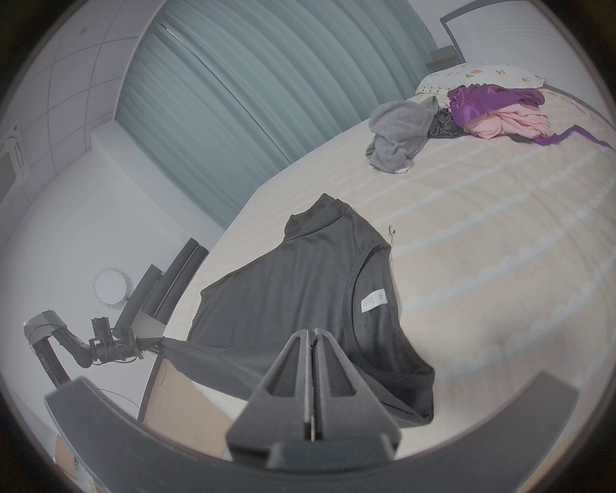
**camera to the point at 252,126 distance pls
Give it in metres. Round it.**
Roughly 1.39 m from the viewpoint.

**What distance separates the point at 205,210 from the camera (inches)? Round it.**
Approximately 91 in.

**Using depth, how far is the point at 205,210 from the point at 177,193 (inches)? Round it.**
I'd say 20 in.

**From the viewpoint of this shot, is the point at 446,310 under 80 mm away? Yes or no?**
No.

